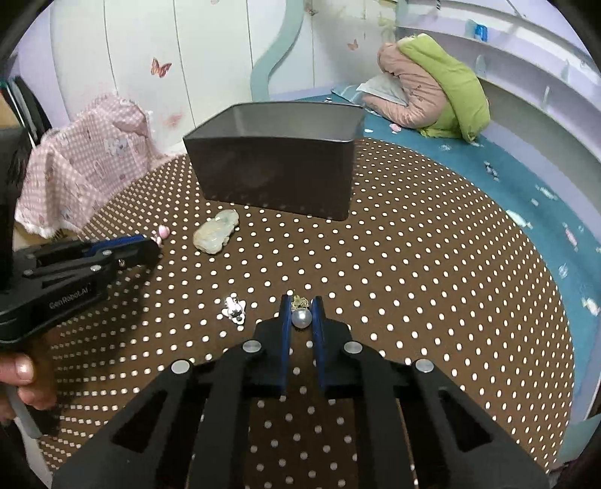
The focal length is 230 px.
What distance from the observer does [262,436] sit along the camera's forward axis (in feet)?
0.291

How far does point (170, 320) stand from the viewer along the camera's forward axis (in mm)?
135

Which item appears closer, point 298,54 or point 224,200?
point 224,200

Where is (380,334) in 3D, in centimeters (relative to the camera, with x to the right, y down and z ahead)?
(4.7, 5.2, 12.3)

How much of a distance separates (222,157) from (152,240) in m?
0.087

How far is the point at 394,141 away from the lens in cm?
88.8

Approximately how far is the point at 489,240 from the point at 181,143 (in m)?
1.435

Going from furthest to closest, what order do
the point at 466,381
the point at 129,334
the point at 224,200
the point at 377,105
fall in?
the point at 377,105, the point at 224,200, the point at 129,334, the point at 466,381

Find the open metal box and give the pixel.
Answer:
(278, 171)

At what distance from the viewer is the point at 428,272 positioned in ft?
0.482

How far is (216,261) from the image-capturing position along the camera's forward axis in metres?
0.165

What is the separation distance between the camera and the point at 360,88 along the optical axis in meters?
1.087

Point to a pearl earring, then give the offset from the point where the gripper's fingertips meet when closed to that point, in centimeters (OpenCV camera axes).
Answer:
[301, 318], offset (0.0, 0.5, -0.3)

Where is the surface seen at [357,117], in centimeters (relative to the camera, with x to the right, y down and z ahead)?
(4.8, -10.6, 16.9)

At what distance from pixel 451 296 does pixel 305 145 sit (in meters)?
0.143

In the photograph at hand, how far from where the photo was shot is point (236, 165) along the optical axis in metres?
0.173

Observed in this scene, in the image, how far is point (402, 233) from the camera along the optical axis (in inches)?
6.82

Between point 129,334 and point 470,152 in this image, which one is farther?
point 470,152

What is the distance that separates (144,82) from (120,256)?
4.432ft
